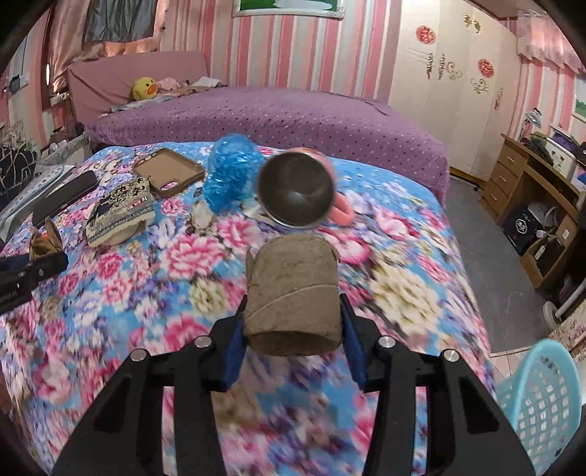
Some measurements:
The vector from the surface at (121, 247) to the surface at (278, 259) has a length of 18.7 centimetres.
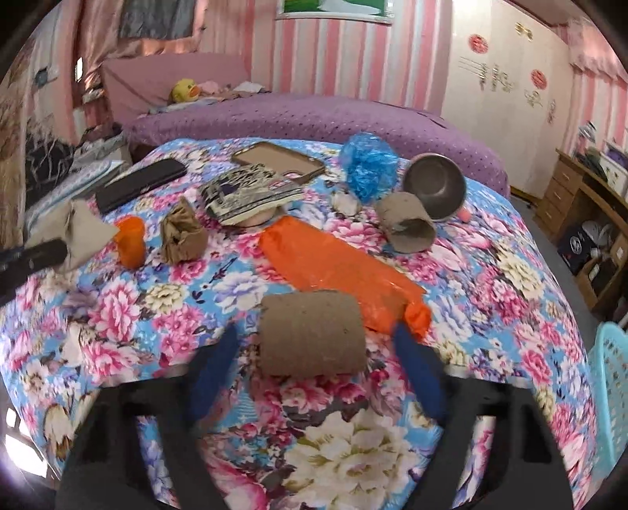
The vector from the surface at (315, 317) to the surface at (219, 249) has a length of 11.9 centimetres.
